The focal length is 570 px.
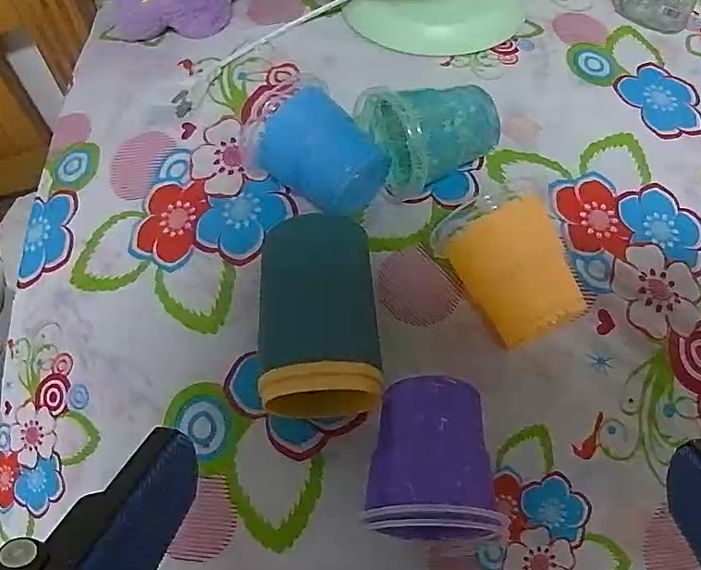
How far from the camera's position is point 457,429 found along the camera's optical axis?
267 millimetres

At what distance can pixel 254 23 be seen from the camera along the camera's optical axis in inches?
19.49

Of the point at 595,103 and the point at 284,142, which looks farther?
the point at 595,103

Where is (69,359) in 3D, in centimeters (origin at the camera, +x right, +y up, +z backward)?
(-19.4, -5.1, -35.5)

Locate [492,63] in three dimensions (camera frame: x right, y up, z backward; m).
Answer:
(0.118, 0.191, -0.451)

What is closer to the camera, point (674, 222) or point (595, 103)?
point (674, 222)

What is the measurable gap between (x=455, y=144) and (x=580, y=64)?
7.69 inches

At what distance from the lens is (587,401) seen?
1.042ft

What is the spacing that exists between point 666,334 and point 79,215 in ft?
1.43

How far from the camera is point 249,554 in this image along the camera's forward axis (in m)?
0.29

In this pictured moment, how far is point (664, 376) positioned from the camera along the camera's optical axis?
0.32 m

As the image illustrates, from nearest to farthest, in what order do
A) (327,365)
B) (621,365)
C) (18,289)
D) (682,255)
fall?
1. (327,365)
2. (621,365)
3. (682,255)
4. (18,289)

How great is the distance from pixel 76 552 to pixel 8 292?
0.63 m

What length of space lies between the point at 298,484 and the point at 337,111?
9.08 inches

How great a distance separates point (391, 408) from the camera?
0.29 meters

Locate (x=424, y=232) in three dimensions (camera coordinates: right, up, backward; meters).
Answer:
(0.049, 0.035, -0.379)

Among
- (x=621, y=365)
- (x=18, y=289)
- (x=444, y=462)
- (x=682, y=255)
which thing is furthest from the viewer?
(x=18, y=289)

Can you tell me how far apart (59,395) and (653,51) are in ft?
1.90

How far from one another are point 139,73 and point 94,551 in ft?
1.61

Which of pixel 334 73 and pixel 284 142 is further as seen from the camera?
pixel 334 73

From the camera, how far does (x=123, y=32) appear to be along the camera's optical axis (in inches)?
19.19

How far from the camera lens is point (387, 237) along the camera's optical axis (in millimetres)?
379

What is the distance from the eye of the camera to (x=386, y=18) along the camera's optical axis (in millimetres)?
463
